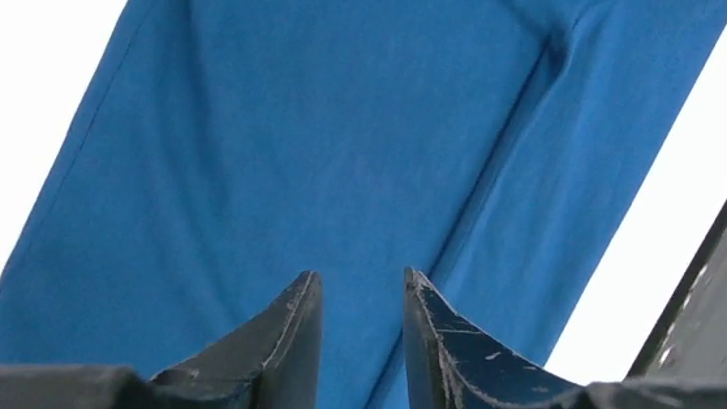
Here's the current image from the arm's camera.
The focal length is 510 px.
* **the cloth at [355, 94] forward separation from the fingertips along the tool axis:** 0.130 metres
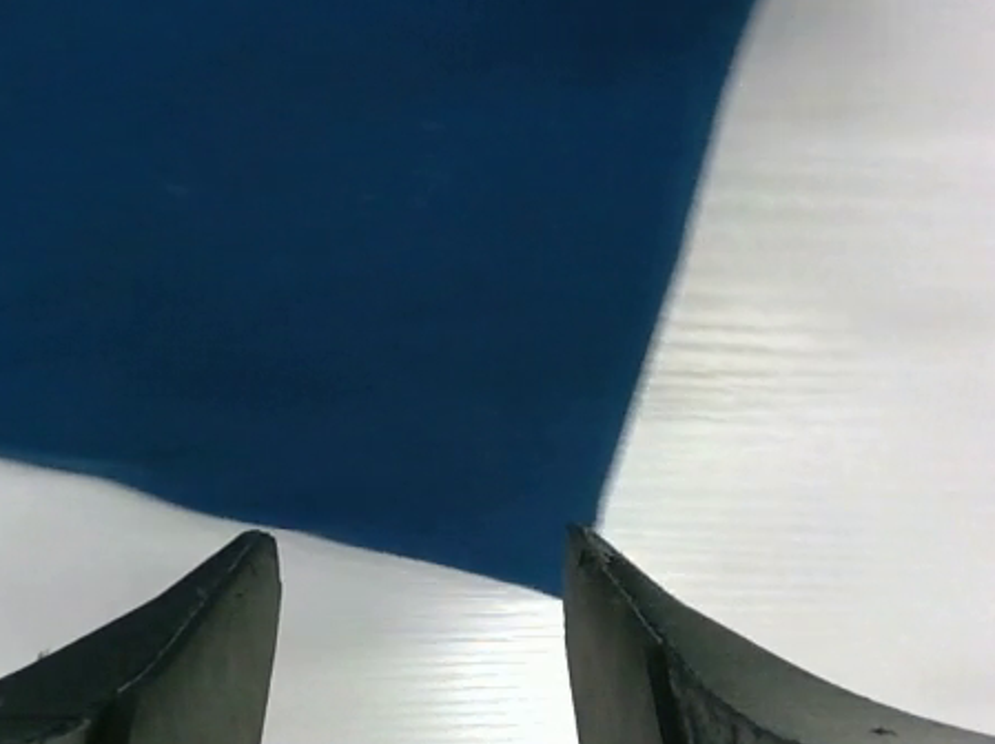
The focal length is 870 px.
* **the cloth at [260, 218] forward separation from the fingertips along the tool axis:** 0.090 metres
